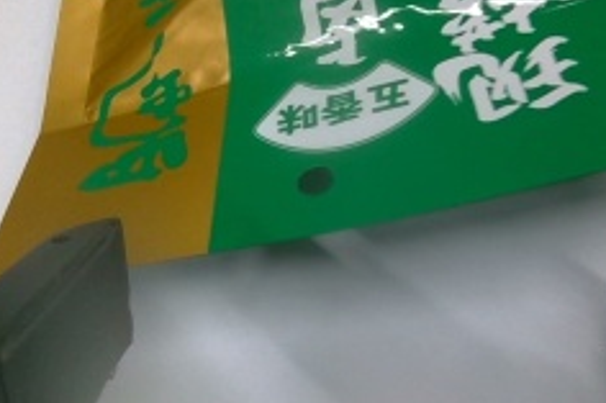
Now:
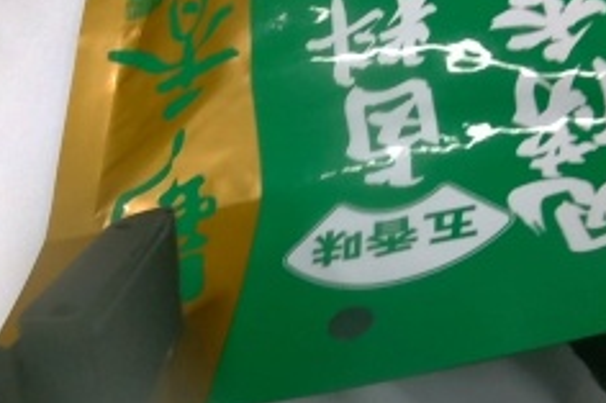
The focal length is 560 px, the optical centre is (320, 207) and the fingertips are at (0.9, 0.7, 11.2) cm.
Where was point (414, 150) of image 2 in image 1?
[358, 34]
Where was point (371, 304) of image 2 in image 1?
[329, 164]
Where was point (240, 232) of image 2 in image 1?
[214, 111]
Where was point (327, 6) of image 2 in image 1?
out of view
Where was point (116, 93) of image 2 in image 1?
[103, 12]
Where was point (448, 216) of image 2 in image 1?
[386, 89]
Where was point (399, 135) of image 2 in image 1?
[346, 24]
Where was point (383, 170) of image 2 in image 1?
[333, 52]
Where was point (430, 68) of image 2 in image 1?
out of view
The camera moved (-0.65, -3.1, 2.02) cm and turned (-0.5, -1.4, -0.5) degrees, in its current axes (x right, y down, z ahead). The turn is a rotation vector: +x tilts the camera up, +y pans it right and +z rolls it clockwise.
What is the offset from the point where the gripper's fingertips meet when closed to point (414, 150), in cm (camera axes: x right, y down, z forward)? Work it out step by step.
Same point in image 1: (358, 34)
Lens distortion: small
Without the rotation = (358, 34) rotated by (0.5, 1.4, 0.5) degrees = (373, 29)
Parallax in y = 29 - 150 = -121 px
Pixels from centre = 29 - 207 = -178 px
Depth = (focal length · move down - pixels from centre · move ahead) / parallax = (560 · (-3.1) - (-178) · 2.02) / (-121) = (-1736 - (-359.56)) / (-121) = -1376.44 / (-121) = 11.4 cm
Right of the camera = (x - centre x) · depth / focal length = (414 - 320) · 11.4 / 560 = 1.9 cm
Down from the camera = (y - centre y) · depth / focal length = (150 - 207) · 11.4 / 560 = -1.2 cm
From the fingertips = (right, down, depth) - fingertips = (1.9, -1.2, 11.4) - (0.9, 0.7, 11.2) = (1.0, -1.9, 0.2) cm
Is that point where the fingertips would close? maybe
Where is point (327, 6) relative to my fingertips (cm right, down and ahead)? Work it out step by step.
Same point in image 1: out of view, so can't triangulate
Depth by eye ≈ 13.2 cm
Right of the camera = (x - centre x) · depth / focal length = (327 - 320) · 13.2 / 560 = 0.2 cm
Down from the camera = (y - centre y) · depth / focal length = (6 - 207) · 13.2 / 560 = -4.7 cm
From the fingertips = (right, down, depth) - fingertips = (0.2, -4.7, 13.2) - (0.9, 0.7, 11.2) = (-0.7, -5.4, 2.0) cm
Is that point where the fingertips would close? no
